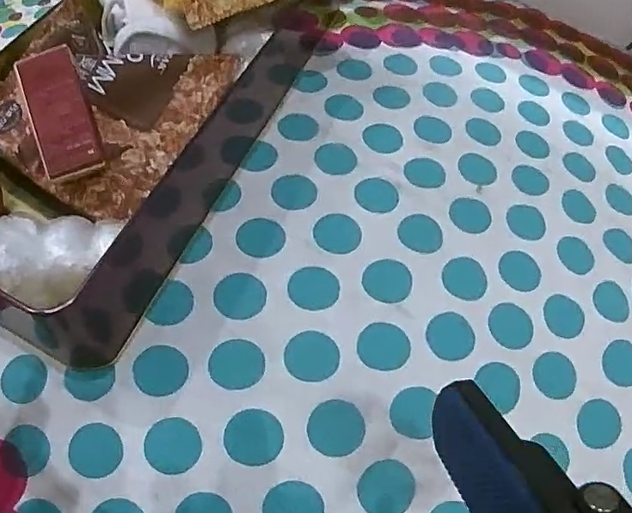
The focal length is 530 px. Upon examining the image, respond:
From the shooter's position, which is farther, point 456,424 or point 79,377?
point 79,377

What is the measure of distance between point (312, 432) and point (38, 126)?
184 mm

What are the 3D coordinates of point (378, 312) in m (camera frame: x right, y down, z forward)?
(0.030, 0.026, 0.247)

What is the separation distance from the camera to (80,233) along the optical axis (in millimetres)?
211

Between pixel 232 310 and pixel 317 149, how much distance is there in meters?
0.113

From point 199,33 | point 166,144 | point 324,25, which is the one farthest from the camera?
point 324,25

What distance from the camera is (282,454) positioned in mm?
207

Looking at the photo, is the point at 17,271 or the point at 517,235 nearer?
the point at 17,271

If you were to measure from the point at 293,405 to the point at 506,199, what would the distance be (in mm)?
168

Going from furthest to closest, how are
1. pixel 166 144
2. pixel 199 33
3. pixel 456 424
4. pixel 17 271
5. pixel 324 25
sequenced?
pixel 324 25 > pixel 199 33 > pixel 166 144 > pixel 17 271 > pixel 456 424

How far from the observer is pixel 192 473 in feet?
0.652

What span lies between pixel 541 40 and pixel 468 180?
0.637ft

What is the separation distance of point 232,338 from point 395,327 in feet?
0.245

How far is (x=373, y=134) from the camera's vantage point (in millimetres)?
313

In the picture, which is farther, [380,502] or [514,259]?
[514,259]

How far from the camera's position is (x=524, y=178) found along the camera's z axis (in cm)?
30.1

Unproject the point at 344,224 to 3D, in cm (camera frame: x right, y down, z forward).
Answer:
(1.5, -1.6, 27.4)

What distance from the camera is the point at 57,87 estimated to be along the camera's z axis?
21.6 cm

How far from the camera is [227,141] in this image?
260mm

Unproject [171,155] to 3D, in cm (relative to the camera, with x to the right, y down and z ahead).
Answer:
(-7.3, -5.2, 26.0)

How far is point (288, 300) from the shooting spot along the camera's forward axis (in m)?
0.247

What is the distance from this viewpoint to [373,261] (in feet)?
0.861

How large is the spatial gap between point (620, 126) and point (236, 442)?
33.5cm
